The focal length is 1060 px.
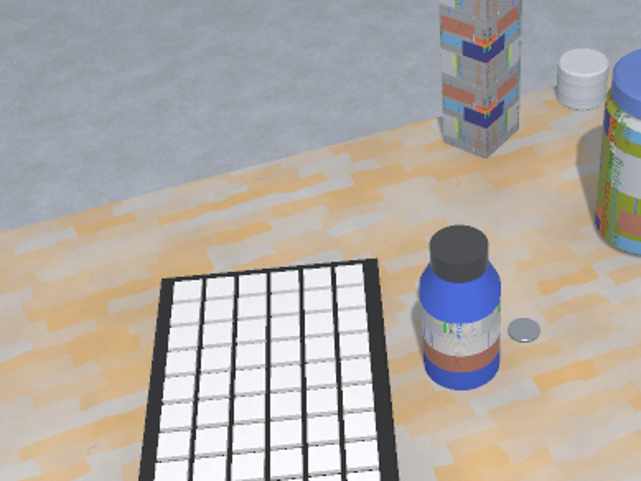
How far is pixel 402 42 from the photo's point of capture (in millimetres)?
2286

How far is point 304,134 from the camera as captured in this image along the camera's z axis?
6.783ft

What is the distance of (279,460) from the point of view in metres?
0.535

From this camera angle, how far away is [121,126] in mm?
2147

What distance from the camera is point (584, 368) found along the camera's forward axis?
0.578 meters

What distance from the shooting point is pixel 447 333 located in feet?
1.802

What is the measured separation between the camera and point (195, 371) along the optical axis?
1.929ft
